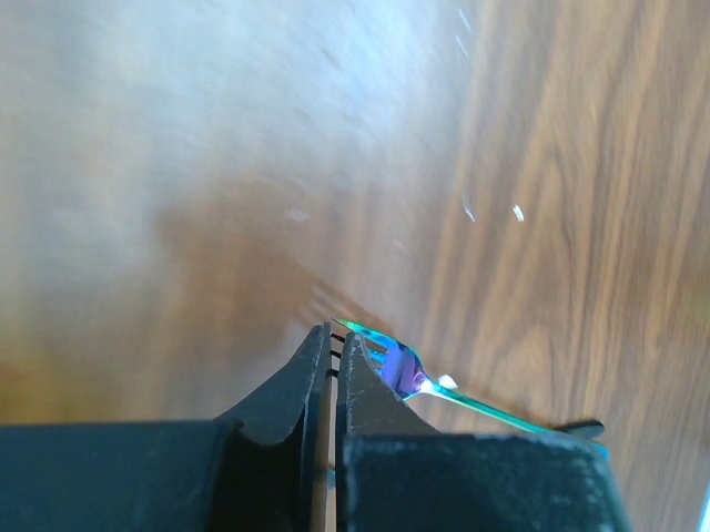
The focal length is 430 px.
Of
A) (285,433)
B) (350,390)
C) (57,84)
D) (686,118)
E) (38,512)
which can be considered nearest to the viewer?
(38,512)

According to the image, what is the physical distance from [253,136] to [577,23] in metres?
0.152

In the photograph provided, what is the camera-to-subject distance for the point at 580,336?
23.0 cm

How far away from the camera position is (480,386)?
0.216m

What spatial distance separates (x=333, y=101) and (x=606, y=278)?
6.61 inches

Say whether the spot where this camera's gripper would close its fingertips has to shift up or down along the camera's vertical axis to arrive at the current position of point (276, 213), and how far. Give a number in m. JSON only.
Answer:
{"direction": "up", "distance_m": 0.046}

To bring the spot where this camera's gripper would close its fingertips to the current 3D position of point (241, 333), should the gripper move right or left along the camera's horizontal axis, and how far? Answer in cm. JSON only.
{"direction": "left", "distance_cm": 4.1}

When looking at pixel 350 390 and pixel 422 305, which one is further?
pixel 422 305

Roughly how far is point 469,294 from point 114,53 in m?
0.168

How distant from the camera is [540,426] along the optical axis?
9.23 inches

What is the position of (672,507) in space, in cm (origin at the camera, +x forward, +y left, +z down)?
(28.6, -20.7, 15.9)

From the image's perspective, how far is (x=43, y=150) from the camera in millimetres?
141

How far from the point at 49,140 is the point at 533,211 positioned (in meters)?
0.195

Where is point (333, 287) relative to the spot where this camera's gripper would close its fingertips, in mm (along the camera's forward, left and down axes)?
(33, 4, -17)

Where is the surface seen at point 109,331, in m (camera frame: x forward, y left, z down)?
(0.159, 0.094, 0.023)

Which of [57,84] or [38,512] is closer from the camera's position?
[38,512]

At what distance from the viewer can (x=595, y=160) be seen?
209 mm

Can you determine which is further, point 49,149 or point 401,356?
point 401,356

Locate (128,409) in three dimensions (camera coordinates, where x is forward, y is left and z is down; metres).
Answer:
(0.167, 0.091, 0.055)

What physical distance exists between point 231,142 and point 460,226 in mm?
103

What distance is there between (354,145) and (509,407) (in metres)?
0.155

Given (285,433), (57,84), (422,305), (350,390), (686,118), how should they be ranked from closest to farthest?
(285,433) → (350,390) → (57,84) → (422,305) → (686,118)

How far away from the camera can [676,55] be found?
211mm

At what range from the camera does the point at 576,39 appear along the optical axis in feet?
0.630

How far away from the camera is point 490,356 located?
21.4 centimetres

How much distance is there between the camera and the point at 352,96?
0.551 ft

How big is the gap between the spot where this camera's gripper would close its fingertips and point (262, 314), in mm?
42
